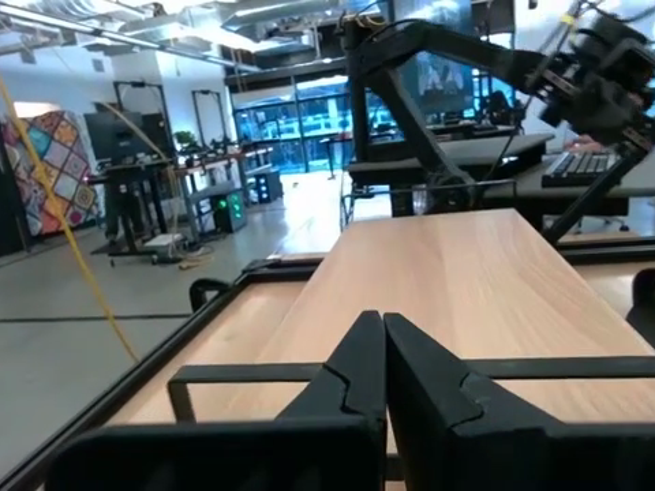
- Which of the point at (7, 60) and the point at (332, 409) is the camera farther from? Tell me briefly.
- It's the point at (7, 60).
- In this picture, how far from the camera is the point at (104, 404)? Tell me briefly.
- The point at (104, 404) sits about 0.48 m away.
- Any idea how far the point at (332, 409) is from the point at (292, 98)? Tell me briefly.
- Somewhere around 5.30 m.
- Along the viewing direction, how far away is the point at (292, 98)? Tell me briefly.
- Looks like 5.07 m.
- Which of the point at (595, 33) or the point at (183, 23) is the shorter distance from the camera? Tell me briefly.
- Going with the point at (595, 33).
